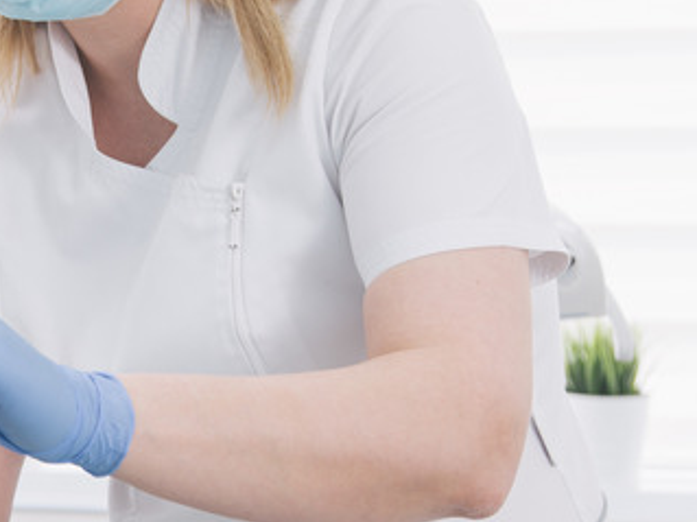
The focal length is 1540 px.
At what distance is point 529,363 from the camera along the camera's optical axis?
1200mm

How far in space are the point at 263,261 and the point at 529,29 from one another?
133cm

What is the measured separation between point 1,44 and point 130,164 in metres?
0.20

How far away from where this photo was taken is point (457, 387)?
1126mm

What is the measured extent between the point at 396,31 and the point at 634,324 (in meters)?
1.39

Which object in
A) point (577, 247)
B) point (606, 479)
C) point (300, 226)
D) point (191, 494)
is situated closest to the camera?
point (191, 494)

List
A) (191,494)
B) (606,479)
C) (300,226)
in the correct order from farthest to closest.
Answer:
(606,479) → (300,226) → (191,494)

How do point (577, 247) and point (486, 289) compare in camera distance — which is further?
point (577, 247)

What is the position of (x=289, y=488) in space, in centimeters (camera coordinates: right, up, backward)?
(-4, -16, -110)

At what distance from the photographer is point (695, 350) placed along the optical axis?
2.58 metres

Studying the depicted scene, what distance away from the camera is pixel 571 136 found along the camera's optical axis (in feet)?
8.26

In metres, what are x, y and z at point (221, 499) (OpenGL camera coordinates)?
(-0.09, -0.17, -1.09)

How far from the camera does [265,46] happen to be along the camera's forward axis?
1.28m

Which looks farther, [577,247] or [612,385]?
[612,385]

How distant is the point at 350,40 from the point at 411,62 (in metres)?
0.07

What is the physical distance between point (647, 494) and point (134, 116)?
4.66ft

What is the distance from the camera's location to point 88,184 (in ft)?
4.47

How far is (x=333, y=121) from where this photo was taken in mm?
1268

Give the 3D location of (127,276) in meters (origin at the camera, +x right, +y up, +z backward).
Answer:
(-0.19, -0.01, -1.34)

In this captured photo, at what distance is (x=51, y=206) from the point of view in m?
1.37

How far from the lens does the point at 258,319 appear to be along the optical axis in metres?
1.28

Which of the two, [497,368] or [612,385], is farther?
[612,385]

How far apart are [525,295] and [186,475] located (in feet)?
1.01
